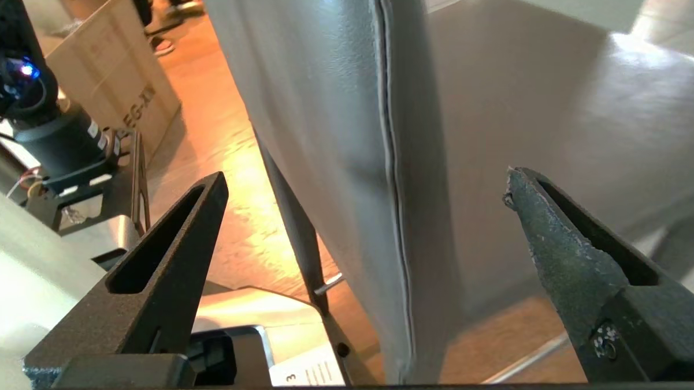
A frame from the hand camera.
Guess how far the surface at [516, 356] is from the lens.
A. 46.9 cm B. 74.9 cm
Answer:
B
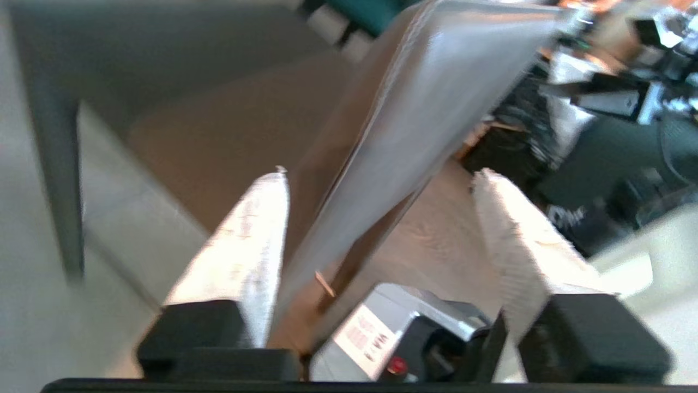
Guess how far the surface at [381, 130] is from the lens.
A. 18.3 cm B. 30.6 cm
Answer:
A
